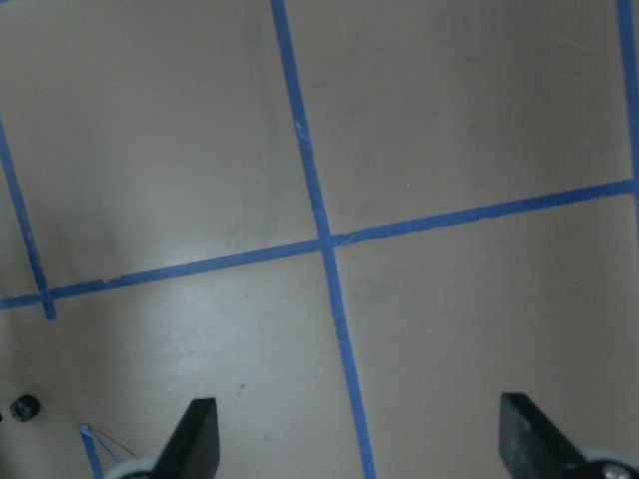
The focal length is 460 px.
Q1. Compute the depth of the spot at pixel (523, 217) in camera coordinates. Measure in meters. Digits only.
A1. 0.354

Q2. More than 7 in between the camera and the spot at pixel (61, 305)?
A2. Yes

